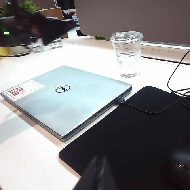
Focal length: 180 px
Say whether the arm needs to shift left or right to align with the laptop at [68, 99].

Left, I think.

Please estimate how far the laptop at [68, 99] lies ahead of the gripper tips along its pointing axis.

305mm forward.

